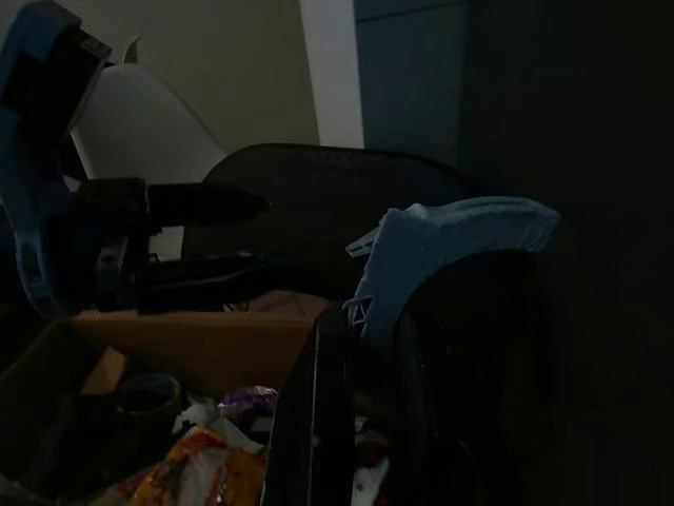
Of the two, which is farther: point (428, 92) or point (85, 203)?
point (428, 92)

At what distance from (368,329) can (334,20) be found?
42.6 cm

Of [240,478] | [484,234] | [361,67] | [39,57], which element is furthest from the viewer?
[361,67]

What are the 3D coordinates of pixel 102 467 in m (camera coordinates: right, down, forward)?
(-0.207, 0.194, 0.376)

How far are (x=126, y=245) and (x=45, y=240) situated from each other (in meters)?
0.03

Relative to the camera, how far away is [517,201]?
0.09 meters

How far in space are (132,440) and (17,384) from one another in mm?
142

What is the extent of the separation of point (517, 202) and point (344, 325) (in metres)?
0.04

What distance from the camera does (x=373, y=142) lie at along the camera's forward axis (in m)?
0.47

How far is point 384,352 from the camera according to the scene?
0.09m

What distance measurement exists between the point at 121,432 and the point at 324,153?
0.35 metres

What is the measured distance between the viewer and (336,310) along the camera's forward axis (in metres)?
0.09

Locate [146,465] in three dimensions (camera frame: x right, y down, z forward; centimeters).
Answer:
(-17.5, 20.0, 39.1)

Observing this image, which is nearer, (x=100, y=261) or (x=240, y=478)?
(x=100, y=261)

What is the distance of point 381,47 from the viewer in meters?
0.42

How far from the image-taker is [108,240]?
16.9 centimetres

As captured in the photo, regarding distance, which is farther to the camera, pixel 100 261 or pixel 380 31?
pixel 380 31

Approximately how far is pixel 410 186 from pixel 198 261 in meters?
0.29

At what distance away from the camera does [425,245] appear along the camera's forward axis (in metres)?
0.09

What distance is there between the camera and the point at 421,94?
0.45 m

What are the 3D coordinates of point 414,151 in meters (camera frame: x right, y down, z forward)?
(0.087, -0.109, 0.486)

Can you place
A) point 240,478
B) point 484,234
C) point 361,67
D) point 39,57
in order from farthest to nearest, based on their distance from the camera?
point 361,67 > point 240,478 > point 39,57 > point 484,234

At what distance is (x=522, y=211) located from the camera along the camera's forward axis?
0.09m
